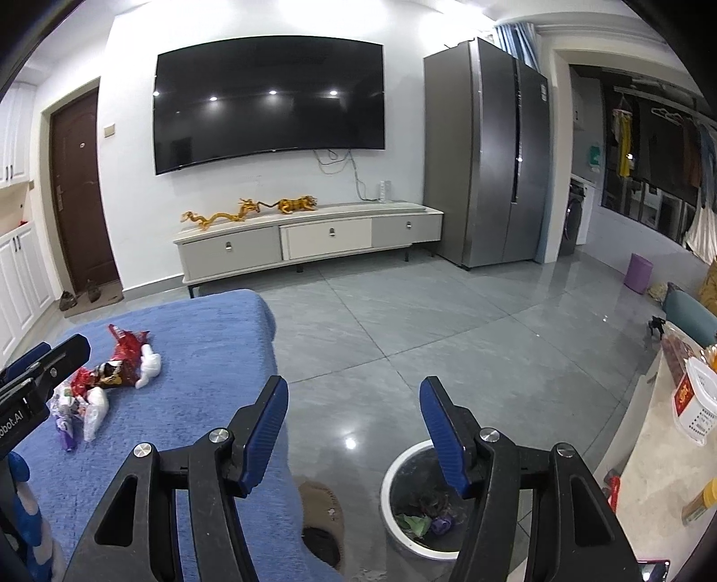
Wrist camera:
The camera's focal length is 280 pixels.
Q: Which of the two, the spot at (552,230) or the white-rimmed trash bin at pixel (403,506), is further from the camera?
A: spot at (552,230)
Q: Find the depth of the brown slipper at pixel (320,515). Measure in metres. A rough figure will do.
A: 0.5
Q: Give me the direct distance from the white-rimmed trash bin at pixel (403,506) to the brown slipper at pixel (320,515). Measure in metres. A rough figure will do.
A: 0.2
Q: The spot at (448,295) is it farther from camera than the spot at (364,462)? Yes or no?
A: Yes.
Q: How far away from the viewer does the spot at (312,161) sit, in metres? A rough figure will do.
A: 1.7
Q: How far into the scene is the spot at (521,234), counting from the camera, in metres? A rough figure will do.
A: 1.9
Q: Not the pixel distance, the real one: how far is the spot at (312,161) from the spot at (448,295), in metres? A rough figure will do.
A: 1.3
